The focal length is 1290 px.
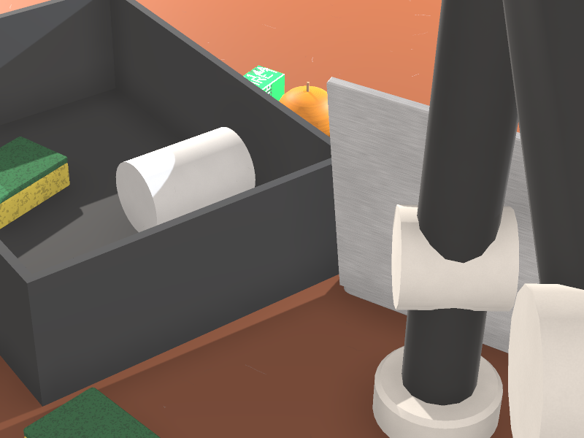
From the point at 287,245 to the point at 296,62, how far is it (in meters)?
0.425

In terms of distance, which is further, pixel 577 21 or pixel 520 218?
pixel 520 218

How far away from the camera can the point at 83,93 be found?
136.6cm

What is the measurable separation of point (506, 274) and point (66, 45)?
24.61 inches

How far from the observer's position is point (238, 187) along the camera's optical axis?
1.154 metres

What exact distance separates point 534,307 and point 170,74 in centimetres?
82.5

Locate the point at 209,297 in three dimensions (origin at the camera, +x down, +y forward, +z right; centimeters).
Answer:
(6.4, 104.6, -6.7)

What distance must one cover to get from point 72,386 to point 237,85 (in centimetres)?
32.8

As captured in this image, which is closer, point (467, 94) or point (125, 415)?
point (467, 94)

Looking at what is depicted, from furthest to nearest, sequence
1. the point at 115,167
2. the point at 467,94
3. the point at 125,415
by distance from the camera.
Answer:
the point at 115,167 > the point at 125,415 > the point at 467,94

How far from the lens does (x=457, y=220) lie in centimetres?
84.6

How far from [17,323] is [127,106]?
1.429ft

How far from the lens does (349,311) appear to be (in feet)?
3.583

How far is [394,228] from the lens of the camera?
3.032ft

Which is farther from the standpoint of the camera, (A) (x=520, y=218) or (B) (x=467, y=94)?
(A) (x=520, y=218)

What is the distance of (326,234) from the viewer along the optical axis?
109.8cm

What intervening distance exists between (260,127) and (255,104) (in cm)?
2.2

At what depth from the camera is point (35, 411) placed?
98.6 centimetres

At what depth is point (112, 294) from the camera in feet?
3.210

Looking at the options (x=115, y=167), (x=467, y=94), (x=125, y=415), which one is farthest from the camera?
(x=115, y=167)

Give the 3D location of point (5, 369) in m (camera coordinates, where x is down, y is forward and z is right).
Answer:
(0.119, 1.025, -0.227)

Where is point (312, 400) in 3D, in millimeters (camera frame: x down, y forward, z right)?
(141, 1002, 16)

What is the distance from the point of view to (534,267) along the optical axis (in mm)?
969
